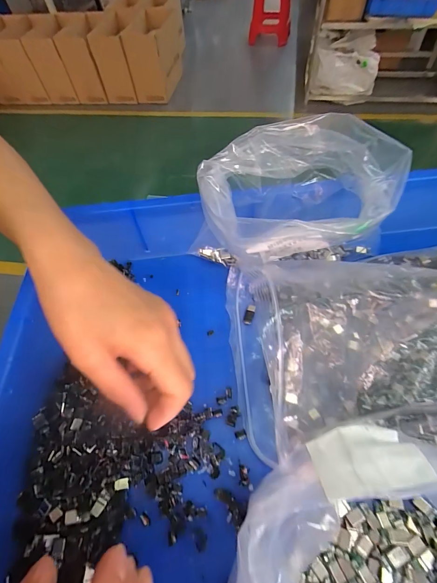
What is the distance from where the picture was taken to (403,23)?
5.651 feet

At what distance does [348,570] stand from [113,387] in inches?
7.53

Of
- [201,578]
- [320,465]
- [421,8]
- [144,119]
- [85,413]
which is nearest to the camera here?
[320,465]

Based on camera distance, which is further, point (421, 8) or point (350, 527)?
point (421, 8)

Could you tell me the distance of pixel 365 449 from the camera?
0.169m

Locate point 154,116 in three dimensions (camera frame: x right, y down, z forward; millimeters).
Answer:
(-500, -1375, 2240)

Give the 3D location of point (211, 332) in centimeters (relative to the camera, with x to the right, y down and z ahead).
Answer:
(-0.7, 4.1, 28.4)

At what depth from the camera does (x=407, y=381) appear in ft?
0.765

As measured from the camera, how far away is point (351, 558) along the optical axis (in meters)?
0.185

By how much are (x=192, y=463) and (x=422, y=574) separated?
159 millimetres

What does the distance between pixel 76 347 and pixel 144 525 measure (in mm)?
143

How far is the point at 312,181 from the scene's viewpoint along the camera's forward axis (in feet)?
0.932

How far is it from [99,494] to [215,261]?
235 millimetres

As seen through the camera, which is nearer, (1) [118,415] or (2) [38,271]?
(2) [38,271]

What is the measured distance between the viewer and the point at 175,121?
87.15 inches

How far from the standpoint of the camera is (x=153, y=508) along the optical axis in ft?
0.689

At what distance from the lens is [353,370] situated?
0.242 meters

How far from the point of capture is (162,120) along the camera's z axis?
223.9cm

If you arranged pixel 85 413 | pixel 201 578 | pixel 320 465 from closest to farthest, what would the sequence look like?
pixel 320 465, pixel 201 578, pixel 85 413

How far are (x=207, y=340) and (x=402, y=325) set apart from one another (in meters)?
0.177

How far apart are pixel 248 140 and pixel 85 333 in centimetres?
20.9

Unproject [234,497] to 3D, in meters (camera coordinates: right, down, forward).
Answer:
(0.012, 0.152, 0.211)

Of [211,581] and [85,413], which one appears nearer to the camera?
[211,581]
